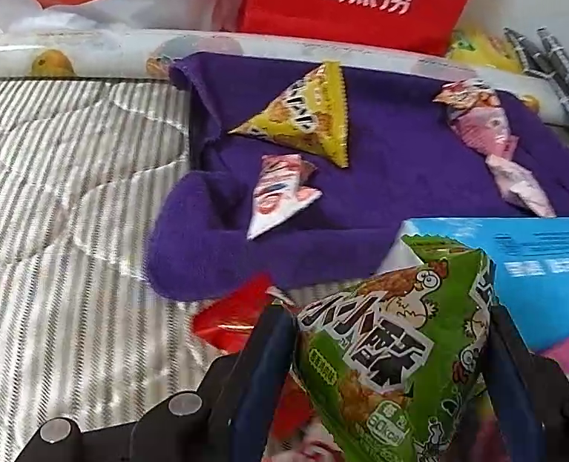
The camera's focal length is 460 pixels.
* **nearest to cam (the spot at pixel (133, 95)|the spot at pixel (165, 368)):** the spot at pixel (165, 368)
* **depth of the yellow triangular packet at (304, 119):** 30.6 cm
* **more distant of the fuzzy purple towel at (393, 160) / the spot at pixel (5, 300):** the fuzzy purple towel at (393, 160)
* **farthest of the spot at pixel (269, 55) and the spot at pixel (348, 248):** the spot at pixel (269, 55)
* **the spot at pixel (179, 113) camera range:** 35.4 cm
